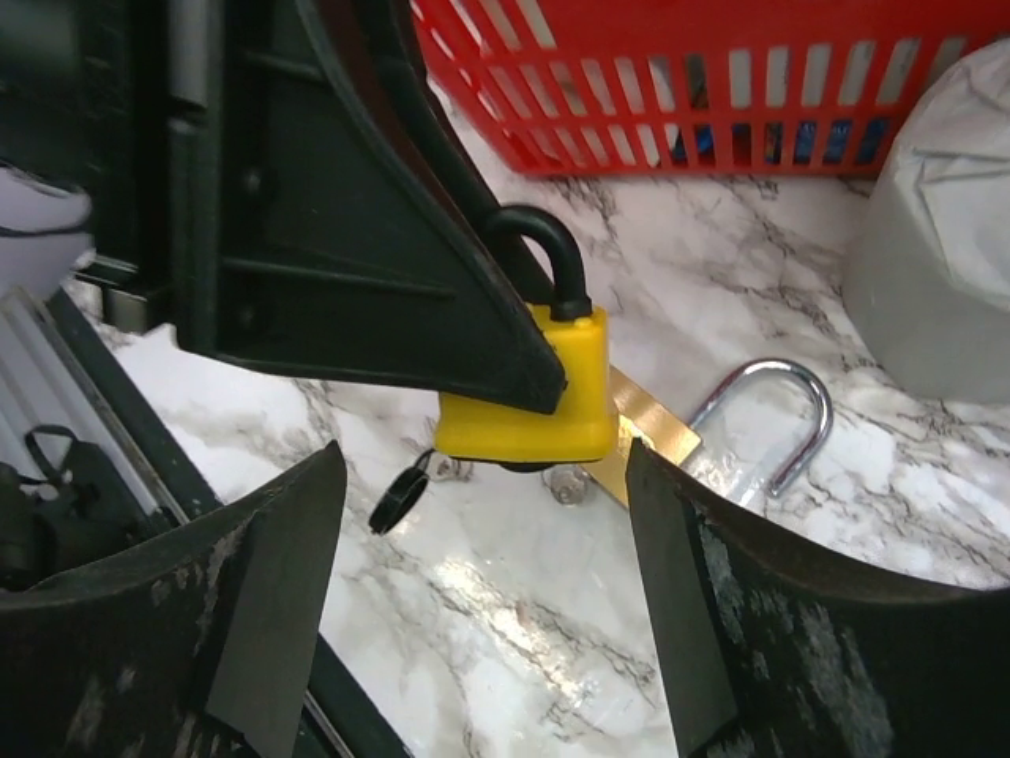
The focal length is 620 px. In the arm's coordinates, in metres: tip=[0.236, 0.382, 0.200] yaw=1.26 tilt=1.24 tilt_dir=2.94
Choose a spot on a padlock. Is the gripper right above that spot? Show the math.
Padlock: pixel (475, 430)
Where the gripper would land: (500, 474)
Error right in the picture: about -0.005 m
Error up in the picture: about 0.011 m
Picture right, in the arm's axes = (cos(yaw), sin(yaw)) = (cos(1.26), sin(1.26)) = (0.306, 0.952)
Picture up, in the arm's axes = (-sin(yaw), cos(yaw)) = (-0.952, 0.306)
Move = error right * picture right + error up * picture up = -0.005 * (0.306, 0.952) + 0.011 * (-0.952, 0.306) = (-0.012, -0.001) m
Goal = tip + move = (0.236, 0.382) + (-0.012, -0.001) = (0.224, 0.381) m
Distance to move = sqrt((-0.012)^2 + (-0.001)^2) = 0.012 m
Lined up (within 0.02 m)? 0.012 < 0.02, so yes
